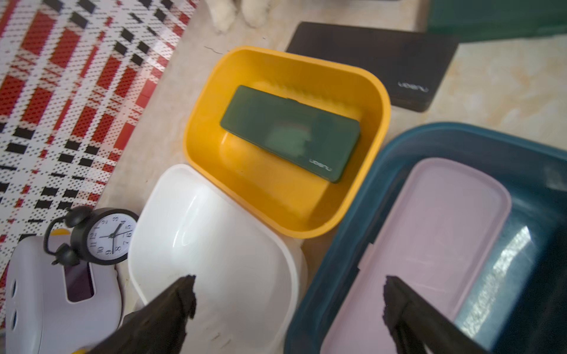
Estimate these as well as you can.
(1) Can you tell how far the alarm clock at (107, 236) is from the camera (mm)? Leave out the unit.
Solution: 330
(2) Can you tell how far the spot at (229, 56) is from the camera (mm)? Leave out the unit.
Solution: 273
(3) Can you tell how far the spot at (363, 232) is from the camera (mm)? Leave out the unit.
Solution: 206
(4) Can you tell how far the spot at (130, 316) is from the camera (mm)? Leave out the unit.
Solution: 334
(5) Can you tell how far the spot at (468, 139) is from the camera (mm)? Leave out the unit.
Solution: 151
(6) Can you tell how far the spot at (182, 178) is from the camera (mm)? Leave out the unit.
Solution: 291
